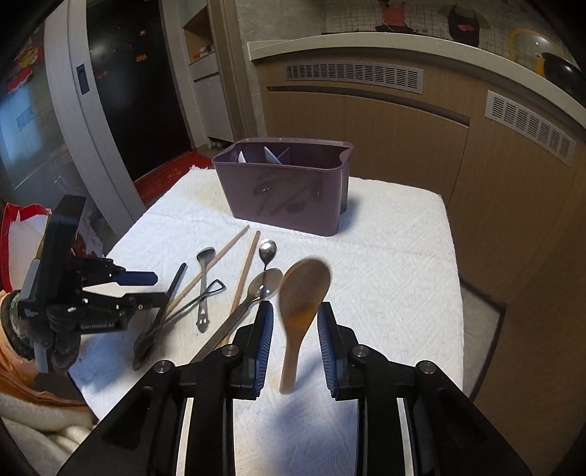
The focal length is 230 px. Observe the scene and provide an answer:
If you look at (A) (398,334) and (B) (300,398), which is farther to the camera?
(A) (398,334)

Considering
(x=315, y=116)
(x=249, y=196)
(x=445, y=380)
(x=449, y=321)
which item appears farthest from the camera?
(x=315, y=116)

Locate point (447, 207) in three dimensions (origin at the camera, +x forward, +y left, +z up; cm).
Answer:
(61.6, -51.1, 13.7)

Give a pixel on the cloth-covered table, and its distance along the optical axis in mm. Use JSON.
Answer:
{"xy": [396, 293], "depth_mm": 239}

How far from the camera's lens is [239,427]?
0.156m

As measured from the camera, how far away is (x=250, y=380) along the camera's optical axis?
0.067 m

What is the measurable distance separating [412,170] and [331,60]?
1.590 ft

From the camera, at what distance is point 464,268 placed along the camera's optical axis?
67.8 centimetres

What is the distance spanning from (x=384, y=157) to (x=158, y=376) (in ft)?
2.720

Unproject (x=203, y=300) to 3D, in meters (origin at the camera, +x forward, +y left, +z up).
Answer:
(0.261, 0.113, -0.065)

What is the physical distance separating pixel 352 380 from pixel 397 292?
0.655 feet

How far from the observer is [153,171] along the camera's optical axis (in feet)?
6.546

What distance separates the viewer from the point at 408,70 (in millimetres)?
433

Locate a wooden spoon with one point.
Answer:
(302,315)

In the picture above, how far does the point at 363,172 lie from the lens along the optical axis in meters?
0.824

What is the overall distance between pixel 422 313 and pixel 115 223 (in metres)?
1.133

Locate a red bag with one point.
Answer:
[22,227]

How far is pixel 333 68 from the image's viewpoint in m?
0.602

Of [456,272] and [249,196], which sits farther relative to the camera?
[249,196]

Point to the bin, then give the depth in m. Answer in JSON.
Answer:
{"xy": [286, 185], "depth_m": 0.273}

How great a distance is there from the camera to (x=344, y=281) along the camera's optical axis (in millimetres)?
260
